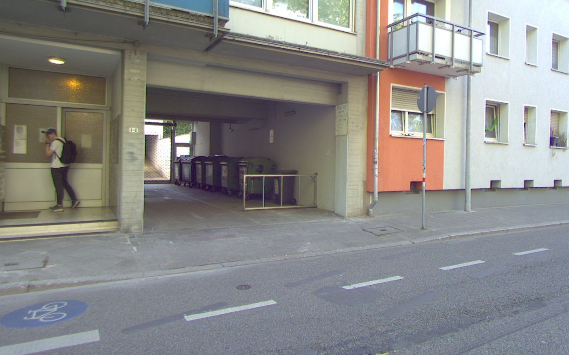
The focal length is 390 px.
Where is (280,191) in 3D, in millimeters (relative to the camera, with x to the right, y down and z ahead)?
(-113, 406, 12327)

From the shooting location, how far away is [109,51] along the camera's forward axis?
762cm

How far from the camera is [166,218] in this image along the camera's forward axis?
878cm

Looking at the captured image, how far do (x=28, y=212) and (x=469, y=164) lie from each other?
1166 cm

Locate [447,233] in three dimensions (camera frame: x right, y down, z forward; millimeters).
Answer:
(3542, 1157, 8390)

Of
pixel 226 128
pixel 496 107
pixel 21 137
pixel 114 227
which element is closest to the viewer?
pixel 114 227

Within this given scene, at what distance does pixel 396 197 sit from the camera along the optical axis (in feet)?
35.9

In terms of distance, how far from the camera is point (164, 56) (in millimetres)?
8196

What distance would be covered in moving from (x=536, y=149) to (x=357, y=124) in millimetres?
8008

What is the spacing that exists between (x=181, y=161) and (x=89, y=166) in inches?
373

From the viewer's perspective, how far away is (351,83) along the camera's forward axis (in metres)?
9.99

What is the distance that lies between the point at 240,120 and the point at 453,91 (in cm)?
871

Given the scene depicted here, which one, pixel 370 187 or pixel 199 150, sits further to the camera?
pixel 199 150

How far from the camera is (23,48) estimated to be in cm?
758

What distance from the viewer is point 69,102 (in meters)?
9.26

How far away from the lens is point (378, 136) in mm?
10229

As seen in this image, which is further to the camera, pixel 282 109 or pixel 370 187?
pixel 282 109

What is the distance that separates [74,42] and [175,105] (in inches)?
225

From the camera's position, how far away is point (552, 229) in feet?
29.5

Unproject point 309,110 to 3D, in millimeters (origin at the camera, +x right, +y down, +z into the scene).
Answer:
(770, -1926, 11739)

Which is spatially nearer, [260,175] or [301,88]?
[301,88]

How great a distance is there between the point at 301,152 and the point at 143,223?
5571mm

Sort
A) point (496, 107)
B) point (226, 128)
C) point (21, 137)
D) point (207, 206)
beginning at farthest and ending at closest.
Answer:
point (226, 128)
point (496, 107)
point (207, 206)
point (21, 137)
